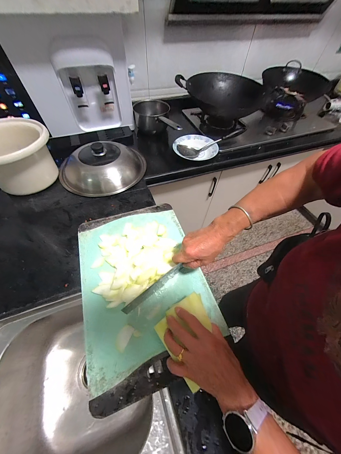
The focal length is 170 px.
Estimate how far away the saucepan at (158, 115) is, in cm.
78.7
